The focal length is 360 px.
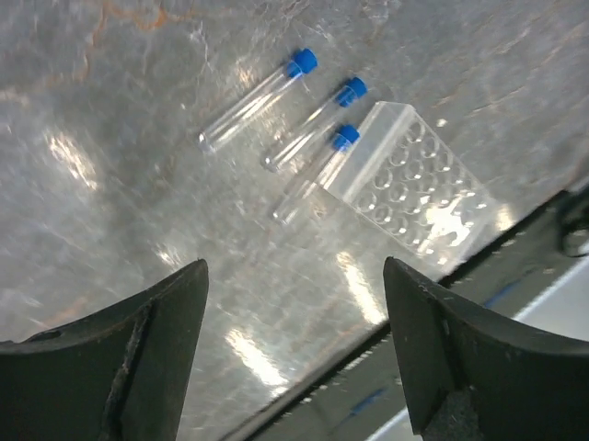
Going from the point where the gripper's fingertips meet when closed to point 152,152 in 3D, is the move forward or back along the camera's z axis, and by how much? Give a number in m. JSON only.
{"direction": "forward", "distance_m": 0.062}

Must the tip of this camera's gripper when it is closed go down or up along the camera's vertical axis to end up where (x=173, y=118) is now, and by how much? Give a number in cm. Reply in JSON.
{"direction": "up", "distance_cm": 7.9}

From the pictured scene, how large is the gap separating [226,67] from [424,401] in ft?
0.642

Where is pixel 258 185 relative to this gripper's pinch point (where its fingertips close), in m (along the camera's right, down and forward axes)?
(-0.027, -0.044, 0.096)

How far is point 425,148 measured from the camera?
252 mm

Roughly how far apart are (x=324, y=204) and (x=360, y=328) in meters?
0.135

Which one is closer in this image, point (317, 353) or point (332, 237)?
point (332, 237)

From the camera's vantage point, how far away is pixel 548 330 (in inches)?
19.11

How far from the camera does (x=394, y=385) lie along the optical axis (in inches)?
15.11

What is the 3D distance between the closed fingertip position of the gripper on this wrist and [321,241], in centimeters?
13.5

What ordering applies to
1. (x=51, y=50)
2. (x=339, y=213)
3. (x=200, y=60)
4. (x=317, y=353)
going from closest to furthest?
(x=51, y=50), (x=200, y=60), (x=339, y=213), (x=317, y=353)

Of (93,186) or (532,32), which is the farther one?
(532,32)

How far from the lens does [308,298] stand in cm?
29.8

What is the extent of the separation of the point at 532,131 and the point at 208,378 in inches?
14.31

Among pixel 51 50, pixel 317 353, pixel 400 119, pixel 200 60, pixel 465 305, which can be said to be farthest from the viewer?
pixel 317 353

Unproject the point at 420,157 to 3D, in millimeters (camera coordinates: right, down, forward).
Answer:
(84, -45, 252)

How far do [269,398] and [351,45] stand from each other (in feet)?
0.965

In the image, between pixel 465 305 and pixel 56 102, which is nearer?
pixel 465 305

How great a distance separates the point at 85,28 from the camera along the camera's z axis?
0.585 ft

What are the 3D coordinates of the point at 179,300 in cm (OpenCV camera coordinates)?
(-3.7, 2.5, 11.2)

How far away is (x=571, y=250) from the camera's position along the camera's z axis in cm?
42.5

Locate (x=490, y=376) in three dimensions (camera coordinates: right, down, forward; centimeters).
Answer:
(3.5, 2.9, 6.7)

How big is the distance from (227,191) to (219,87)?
2.54 inches

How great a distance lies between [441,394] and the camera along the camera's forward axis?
9.0 cm

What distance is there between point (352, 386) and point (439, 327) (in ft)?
0.996

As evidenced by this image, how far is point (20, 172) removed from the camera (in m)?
0.188

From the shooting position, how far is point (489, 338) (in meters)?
0.070
